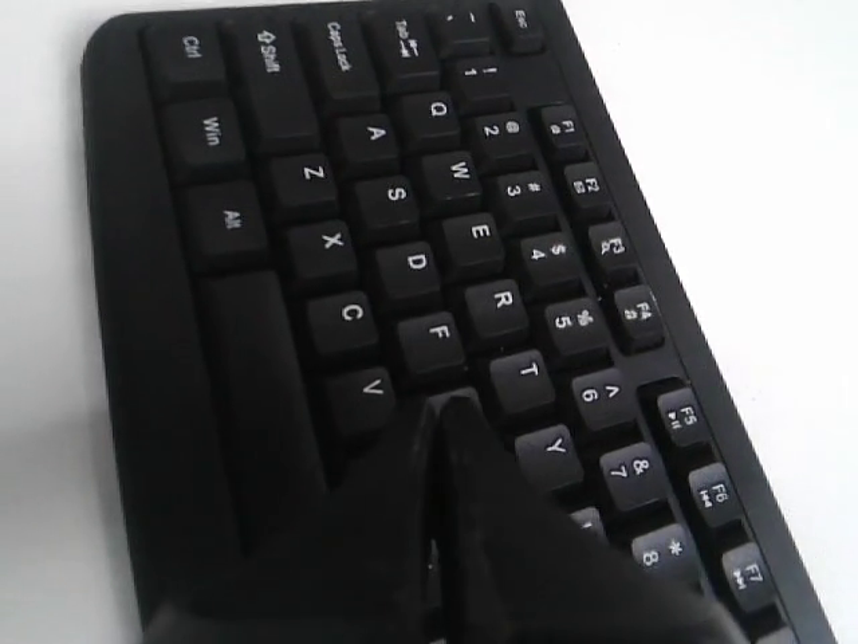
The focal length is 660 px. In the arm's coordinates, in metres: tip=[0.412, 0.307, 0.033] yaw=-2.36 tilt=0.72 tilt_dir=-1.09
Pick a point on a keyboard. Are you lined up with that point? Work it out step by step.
Keyboard: at (362, 207)
Where the gripper would land if it went straight down: (401, 487)
Gap right in the image ≈ -0.011 m
Gap up in the image ≈ 0.067 m
Image right, in the arm's axes = (cos(yaw), sin(yaw)) = (cos(-2.36), sin(-2.36)) = (-0.710, -0.704)
Image up, in the arm's axes = (-sin(yaw), cos(yaw)) = (0.704, -0.710)
Move = gap right × image right + gap up × image up = -0.011 × (-0.710, -0.704) + 0.067 × (0.704, -0.710) = (0.055, -0.040) m
New position = tip + move = (0.412, 0.307) + (0.055, -0.040) = (0.467, 0.267) m
Length of the move = √(0.055² + (-0.040)²) = 0.068 m
Lined up (within 0.02 m)? 0.068 ≥ 0.02, so no
